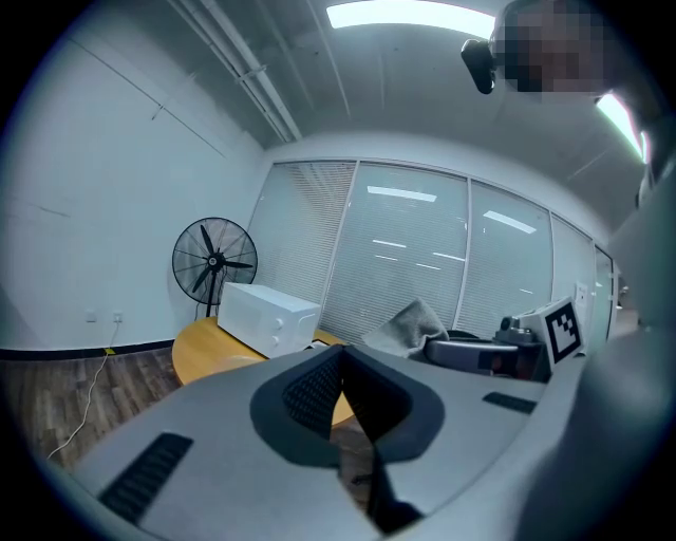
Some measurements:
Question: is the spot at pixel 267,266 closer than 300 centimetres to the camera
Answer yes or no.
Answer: Yes.

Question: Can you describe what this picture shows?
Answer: A fisheye view past a grey and black gripper shows a room with a white appliance on a wooden surface, a black fan, a grey cloth and glass partitions with blinds.

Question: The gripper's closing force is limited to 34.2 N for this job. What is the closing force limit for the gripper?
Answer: The gripper's closing force limit is 34.2 N.

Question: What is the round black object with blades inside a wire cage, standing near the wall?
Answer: A standing fan

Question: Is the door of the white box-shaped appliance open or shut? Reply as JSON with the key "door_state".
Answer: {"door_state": "shut"}

